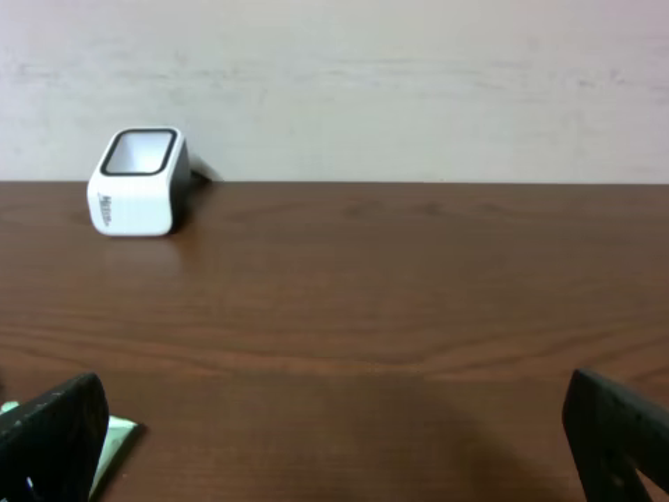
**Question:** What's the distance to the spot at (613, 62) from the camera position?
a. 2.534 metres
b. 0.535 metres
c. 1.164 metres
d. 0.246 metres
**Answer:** b.

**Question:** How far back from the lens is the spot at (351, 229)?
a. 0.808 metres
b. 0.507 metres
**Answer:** b.

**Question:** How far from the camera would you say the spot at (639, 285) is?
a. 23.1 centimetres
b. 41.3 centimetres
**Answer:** b.

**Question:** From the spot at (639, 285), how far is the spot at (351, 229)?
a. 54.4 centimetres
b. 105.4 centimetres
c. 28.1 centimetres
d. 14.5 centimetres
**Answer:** c.

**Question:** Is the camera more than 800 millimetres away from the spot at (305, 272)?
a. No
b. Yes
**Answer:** a.

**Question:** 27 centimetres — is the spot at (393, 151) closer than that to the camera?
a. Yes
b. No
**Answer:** b.

